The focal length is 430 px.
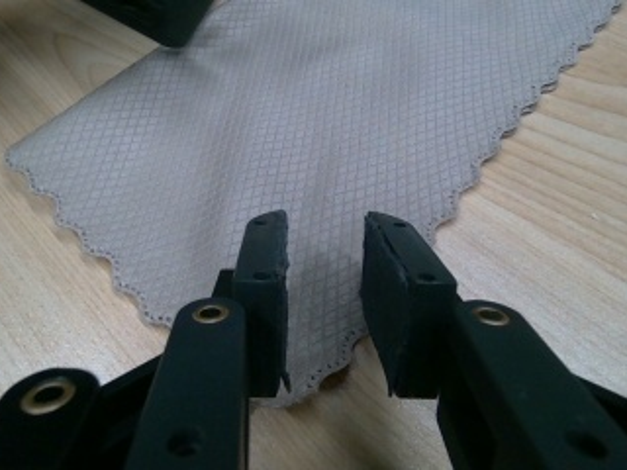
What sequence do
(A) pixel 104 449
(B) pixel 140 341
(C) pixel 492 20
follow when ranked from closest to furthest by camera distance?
(A) pixel 104 449, (B) pixel 140 341, (C) pixel 492 20

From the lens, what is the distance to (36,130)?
5.77 inches

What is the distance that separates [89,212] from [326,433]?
9.4cm

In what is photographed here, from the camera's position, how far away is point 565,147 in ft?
0.444

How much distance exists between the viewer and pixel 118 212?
0.128m

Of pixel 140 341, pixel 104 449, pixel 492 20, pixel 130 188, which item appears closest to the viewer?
pixel 104 449

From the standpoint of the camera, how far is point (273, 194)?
0.120 metres

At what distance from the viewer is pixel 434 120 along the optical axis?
0.142 meters

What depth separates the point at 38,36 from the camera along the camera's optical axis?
0.177m

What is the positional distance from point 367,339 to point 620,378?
5.9 cm

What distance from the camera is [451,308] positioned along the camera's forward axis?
70mm

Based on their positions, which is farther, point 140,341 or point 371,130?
point 371,130

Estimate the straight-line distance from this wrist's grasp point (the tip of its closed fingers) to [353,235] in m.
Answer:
0.011

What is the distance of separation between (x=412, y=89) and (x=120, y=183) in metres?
0.104

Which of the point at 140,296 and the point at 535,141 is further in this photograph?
the point at 535,141

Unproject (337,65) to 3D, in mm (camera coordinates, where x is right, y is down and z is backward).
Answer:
(9, -63, -158)

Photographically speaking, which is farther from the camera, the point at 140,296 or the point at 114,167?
the point at 114,167

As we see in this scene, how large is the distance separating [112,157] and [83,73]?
5.1cm

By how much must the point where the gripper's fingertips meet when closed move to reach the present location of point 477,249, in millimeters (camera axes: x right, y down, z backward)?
(41, -2, -5)

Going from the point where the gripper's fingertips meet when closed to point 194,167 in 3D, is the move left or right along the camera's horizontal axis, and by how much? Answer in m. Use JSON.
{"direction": "left", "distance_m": 0.041}

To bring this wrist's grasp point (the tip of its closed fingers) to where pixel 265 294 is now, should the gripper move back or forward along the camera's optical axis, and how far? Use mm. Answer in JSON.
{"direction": "back", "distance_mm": 43}

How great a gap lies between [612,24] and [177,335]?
193 mm

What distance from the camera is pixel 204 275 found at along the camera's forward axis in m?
0.102

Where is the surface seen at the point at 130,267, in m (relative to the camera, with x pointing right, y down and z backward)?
(-0.052, 0.009, -0.118)

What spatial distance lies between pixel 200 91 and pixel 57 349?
98 millimetres

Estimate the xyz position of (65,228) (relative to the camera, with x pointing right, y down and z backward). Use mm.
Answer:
(-76, -2, -125)

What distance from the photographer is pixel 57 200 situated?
13.0 centimetres
